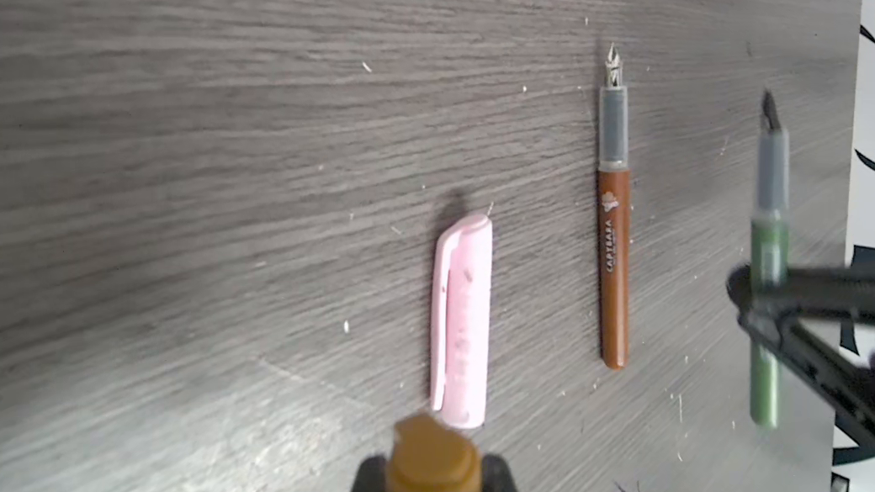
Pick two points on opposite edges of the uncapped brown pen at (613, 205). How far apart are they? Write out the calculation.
True span: about 12.3 cm
Edges: (609, 49), (618, 369)
Span in the image = sqrt((618 - 609)^2 + (369 - 49)^2) = 320 px
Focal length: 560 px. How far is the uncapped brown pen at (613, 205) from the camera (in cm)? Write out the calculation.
Depth = focal length * true span / span in the image = 560 * 12.3 / 320 = 21.5 cm
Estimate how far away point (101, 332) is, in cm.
10.7
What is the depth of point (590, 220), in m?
0.225
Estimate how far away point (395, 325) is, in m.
0.158
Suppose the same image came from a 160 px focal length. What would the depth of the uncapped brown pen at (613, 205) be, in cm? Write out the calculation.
Depth = focal length * true span / span in the image = 160 * 12.3 / 320 = 6.2 cm
